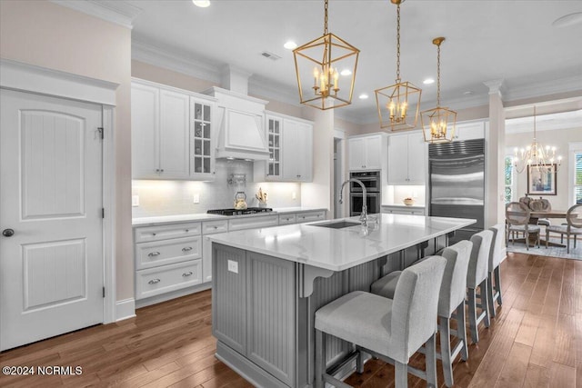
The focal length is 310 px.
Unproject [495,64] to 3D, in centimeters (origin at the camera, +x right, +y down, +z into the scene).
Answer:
(288, -182, 443)

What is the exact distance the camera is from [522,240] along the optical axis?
7281mm

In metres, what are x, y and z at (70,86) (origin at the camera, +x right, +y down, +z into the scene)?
(-1.91, -0.93, 2.72)

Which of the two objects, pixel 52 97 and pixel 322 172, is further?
pixel 322 172

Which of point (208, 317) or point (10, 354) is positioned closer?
point (10, 354)

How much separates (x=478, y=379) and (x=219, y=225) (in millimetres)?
3007

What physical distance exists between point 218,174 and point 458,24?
3.51 meters

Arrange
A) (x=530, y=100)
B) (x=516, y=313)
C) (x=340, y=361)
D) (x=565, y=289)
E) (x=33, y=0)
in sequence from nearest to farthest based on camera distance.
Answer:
(x=340, y=361) < (x=33, y=0) < (x=516, y=313) < (x=565, y=289) < (x=530, y=100)

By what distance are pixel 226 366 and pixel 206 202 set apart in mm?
2680

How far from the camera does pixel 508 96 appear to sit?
216 inches

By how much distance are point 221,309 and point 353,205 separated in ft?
15.8

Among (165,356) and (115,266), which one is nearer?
(165,356)

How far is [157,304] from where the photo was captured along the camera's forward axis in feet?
11.4

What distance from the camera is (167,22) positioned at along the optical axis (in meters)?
3.29

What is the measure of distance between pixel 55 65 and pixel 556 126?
1017 cm

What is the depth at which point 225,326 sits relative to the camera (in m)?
2.31

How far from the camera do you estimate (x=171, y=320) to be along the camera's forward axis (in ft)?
10.1

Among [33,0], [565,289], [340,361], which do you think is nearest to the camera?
[340,361]

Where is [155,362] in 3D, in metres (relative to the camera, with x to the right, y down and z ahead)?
(-1.00, 1.24, 2.32)

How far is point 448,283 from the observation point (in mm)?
2002

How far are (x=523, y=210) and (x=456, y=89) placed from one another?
332 cm

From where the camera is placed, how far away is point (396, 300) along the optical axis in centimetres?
152

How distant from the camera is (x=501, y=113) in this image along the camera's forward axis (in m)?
5.48
